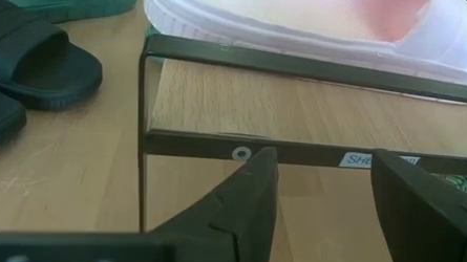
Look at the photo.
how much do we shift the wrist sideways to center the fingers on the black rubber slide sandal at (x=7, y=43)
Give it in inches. left 10.0 in
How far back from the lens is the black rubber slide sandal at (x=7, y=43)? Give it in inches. roughly 11.6 in
